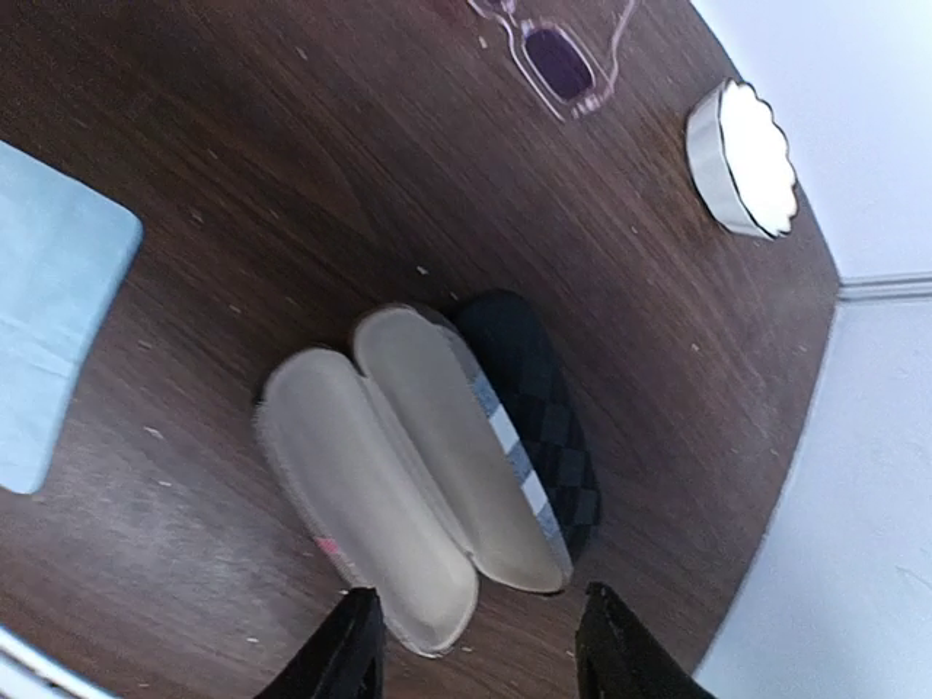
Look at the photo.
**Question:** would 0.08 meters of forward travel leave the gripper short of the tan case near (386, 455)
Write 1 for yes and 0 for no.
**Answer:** 1

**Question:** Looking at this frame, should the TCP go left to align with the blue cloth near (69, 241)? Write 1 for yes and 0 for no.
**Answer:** 1

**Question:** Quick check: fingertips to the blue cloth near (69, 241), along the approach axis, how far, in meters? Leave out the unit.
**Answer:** 0.101

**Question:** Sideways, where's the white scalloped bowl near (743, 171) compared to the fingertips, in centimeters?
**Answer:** right by 24.5

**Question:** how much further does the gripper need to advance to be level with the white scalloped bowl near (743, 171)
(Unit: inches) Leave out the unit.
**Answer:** 14.1

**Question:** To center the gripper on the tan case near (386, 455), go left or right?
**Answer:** left

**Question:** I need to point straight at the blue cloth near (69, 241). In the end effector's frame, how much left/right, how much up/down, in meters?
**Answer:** left by 0.176, up by 0.064

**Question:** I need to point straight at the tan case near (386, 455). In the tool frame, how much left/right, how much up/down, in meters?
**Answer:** left by 0.042, down by 0.048

